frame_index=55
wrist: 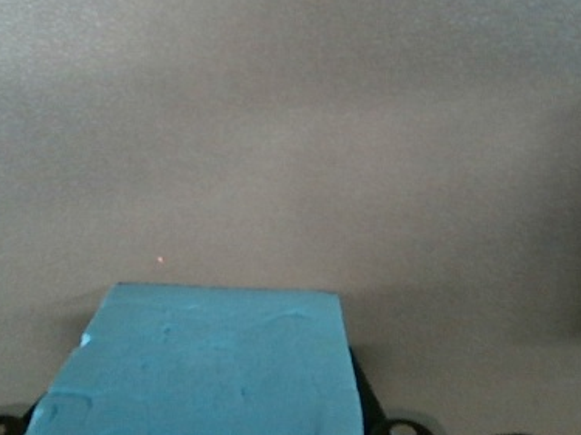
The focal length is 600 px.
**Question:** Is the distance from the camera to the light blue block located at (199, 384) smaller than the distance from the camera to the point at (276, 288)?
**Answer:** Yes.

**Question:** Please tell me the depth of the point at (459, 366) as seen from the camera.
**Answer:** 16.5 cm.

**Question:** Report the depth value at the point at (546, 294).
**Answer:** 15.9 cm.

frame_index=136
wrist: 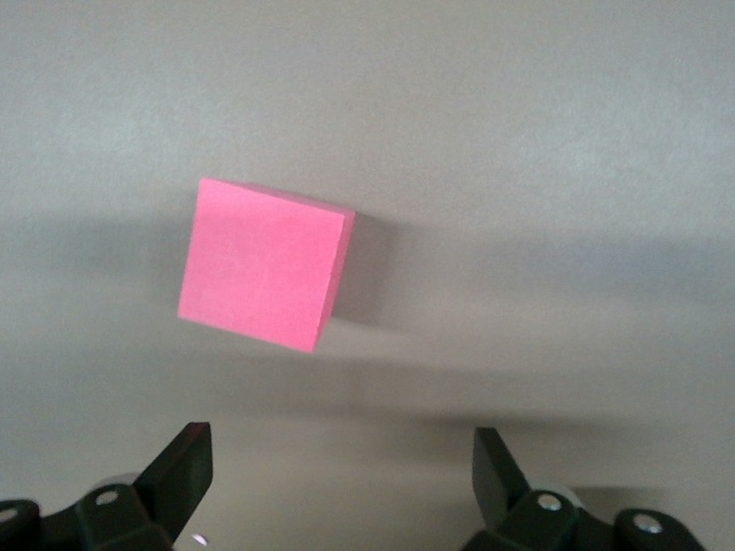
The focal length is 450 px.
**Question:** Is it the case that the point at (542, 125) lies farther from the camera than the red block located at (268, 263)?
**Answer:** Yes.

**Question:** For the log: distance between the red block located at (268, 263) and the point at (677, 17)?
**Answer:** 22.0 cm.

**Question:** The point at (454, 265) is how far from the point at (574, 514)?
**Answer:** 14.7 cm.

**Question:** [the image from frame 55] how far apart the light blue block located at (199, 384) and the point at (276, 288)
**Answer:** 4.6 cm.

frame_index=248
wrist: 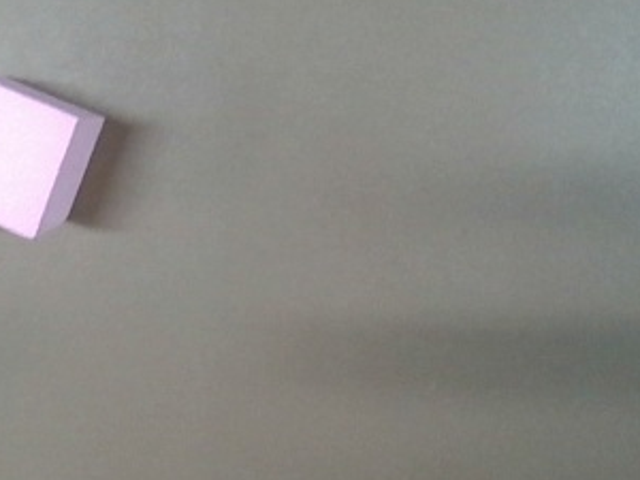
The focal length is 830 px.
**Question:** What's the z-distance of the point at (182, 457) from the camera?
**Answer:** 44.8 cm.

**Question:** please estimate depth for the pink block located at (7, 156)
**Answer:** 35.8 cm.

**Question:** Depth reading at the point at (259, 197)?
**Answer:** 43.1 cm.

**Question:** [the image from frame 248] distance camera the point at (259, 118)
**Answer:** 42.6 cm.

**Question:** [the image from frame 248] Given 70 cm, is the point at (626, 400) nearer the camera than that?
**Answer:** Yes.

